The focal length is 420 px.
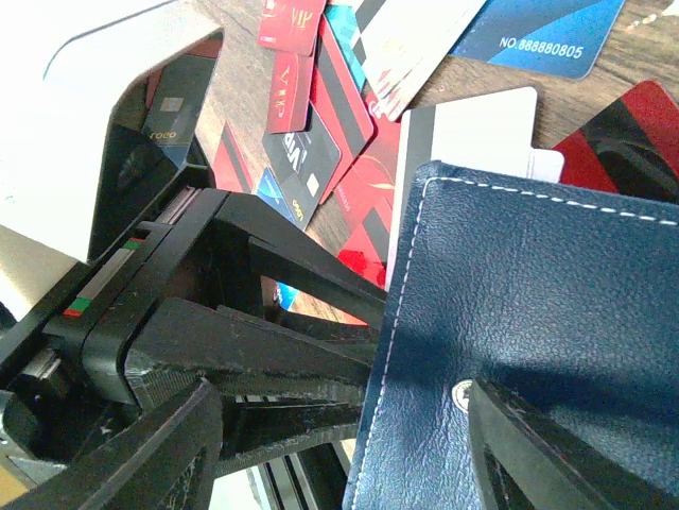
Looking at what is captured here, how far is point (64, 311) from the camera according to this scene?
0.318ft

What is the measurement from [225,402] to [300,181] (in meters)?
0.136

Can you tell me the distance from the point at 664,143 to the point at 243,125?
26.6 cm

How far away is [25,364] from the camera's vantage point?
8.9 centimetres

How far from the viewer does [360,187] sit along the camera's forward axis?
7.30 inches

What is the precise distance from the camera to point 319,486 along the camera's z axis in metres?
0.218

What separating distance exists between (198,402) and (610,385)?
3.23 inches

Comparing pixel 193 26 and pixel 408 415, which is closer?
pixel 193 26

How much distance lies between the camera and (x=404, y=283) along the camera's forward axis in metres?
0.100

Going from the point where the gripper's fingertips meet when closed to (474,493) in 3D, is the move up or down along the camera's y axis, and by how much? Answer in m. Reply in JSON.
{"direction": "down", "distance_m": 0.020}

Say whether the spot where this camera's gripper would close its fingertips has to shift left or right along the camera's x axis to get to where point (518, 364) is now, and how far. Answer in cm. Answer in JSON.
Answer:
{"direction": "right", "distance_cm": 3.6}

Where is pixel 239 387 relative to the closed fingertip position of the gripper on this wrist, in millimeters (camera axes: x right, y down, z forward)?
(-25, -3, 2)

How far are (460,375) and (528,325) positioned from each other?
0.020 meters

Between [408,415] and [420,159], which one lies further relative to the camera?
[420,159]

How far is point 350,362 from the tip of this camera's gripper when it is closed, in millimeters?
15

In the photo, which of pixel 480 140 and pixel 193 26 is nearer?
pixel 193 26

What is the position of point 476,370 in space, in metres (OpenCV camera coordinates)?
(0.031, 0.026, 0.092)

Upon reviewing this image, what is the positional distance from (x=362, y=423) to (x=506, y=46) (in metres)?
0.117

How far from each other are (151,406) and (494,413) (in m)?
0.077

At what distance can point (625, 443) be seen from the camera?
0.253 ft

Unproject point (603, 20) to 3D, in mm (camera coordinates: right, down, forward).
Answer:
(66, -58, 102)

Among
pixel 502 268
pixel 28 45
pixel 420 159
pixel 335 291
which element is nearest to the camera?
pixel 28 45

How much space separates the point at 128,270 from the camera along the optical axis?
105 mm

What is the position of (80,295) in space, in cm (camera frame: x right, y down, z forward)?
(-6.2, 1.0, 9.8)

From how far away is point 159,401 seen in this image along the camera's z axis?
0.095 m

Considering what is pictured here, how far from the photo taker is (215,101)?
1.186ft

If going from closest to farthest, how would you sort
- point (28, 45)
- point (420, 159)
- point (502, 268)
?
1. point (28, 45)
2. point (502, 268)
3. point (420, 159)
